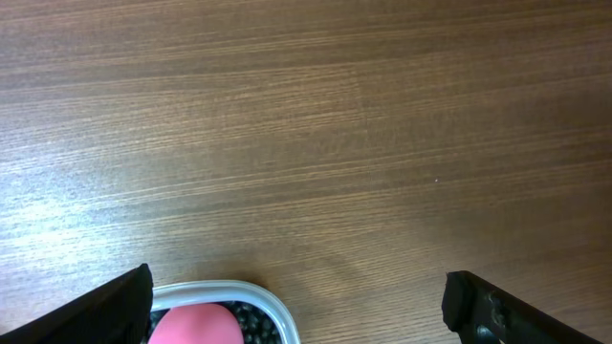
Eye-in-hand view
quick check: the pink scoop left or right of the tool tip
left
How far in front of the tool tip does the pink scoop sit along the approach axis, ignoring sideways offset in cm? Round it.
7
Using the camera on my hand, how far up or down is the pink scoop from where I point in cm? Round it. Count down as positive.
10
